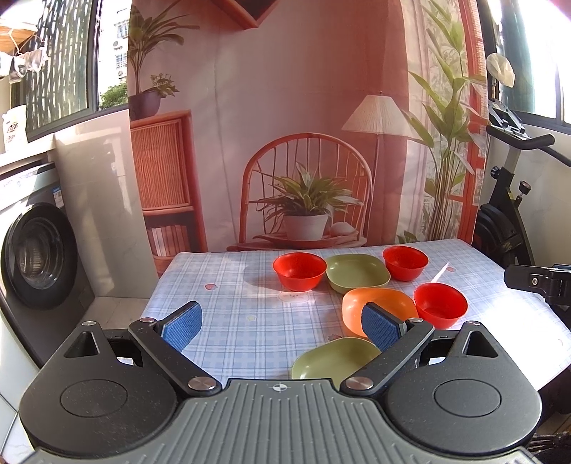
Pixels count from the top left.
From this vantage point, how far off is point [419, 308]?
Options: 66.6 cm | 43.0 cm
43.0 cm
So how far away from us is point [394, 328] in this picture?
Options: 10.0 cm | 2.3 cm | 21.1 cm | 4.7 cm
10.0 cm
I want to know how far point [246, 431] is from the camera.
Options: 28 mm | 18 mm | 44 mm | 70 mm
44 mm
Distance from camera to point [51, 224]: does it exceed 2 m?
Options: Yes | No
No
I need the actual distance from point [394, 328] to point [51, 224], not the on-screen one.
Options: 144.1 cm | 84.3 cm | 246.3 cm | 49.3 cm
144.1 cm
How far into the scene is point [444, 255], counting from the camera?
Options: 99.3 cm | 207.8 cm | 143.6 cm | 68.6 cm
68.6 cm
